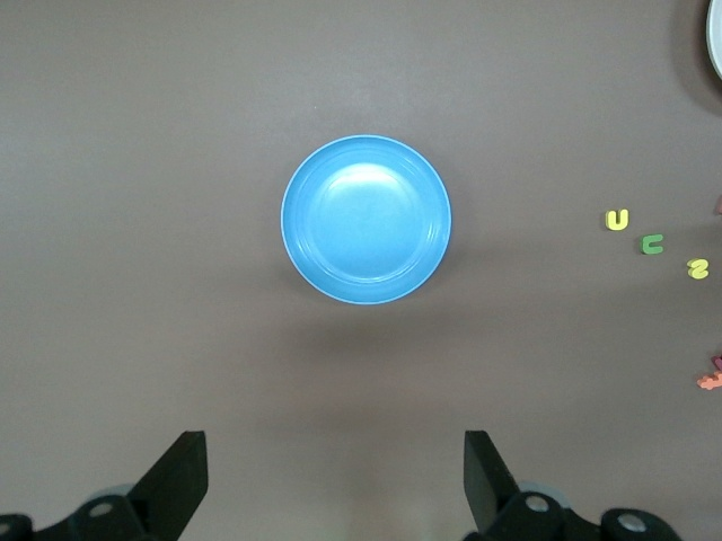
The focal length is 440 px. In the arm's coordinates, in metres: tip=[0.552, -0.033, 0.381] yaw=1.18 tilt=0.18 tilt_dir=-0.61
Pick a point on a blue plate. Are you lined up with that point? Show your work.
Blue plate: at (367, 209)
Spot straight below the gripper: (367, 246)
Offset right in the image ≈ 0.000 m
Offset up in the image ≈ 0.044 m
Image right, in the arm's axes = (cos(yaw), sin(yaw)) = (cos(1.18), sin(1.18)) = (0.381, 0.925)
Image up, in the arm's axes = (-sin(yaw), cos(yaw)) = (-0.925, 0.381)
Move = offset right × image right + offset up × image up = 0.000 × (0.381, 0.925) + 0.044 × (-0.925, 0.381) = (-0.041, 0.017) m
New position = tip + move = (0.552, -0.033) + (-0.041, 0.017) = (0.511, -0.016) m
Length of the move = √((-0.041)² + 0.017²) = 0.044 m
Lined up (within 0.02 m)? 0.044 ≥ 0.02, so no
